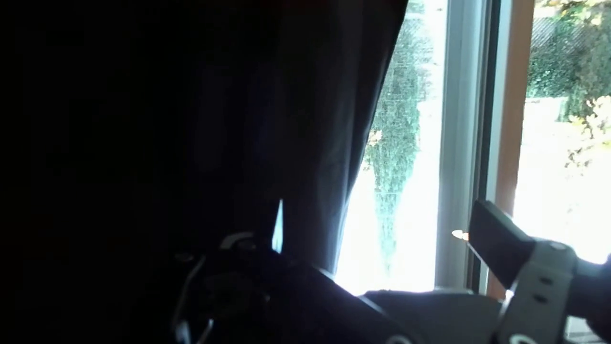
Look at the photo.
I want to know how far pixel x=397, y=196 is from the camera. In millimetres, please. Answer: About 466 mm
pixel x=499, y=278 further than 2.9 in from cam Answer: Yes
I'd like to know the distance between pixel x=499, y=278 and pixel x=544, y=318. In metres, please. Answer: About 0.063 m
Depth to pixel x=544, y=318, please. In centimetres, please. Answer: About 7.6 cm
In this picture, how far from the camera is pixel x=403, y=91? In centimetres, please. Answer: About 43.6 cm
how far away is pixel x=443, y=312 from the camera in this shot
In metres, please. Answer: About 0.088 m
